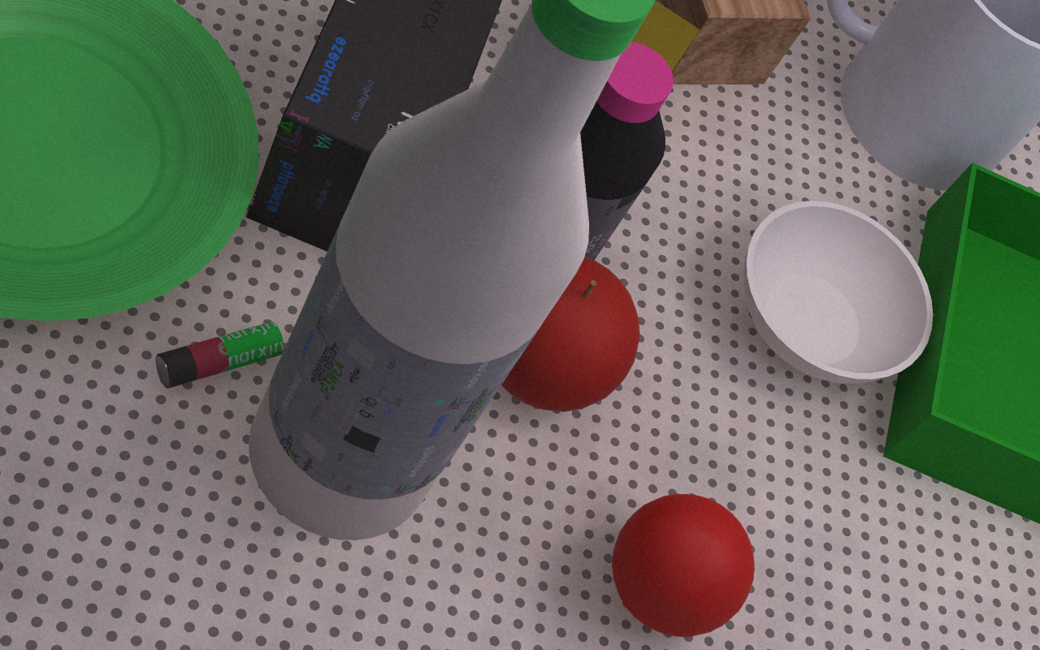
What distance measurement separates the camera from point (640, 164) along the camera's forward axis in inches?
28.97

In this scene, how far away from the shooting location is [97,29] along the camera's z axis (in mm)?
787

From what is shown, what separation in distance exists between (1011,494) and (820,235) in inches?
5.78

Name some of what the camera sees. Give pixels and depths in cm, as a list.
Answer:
- bowl [836,293]: 85.3 cm
- bottle [438,279]: 55.8 cm

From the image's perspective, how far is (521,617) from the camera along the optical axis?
0.724 m

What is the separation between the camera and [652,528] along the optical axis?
0.707m

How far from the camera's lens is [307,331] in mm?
634

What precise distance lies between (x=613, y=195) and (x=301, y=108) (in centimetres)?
13.1

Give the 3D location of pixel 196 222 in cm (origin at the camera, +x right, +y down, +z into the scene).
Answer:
(-13.4, -4.2, 75.0)

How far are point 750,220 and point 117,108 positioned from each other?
29.8 cm

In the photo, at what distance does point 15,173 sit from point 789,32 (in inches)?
14.47

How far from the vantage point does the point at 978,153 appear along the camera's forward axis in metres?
0.887

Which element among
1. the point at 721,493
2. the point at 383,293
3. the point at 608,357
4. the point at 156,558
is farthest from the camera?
the point at 721,493

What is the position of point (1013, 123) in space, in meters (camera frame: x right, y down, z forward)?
(0.236, -0.096, 0.868)

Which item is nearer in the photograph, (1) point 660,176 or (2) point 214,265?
(2) point 214,265

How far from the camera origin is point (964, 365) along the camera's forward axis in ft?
2.815

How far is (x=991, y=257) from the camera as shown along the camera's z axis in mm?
898

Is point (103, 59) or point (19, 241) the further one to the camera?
point (103, 59)
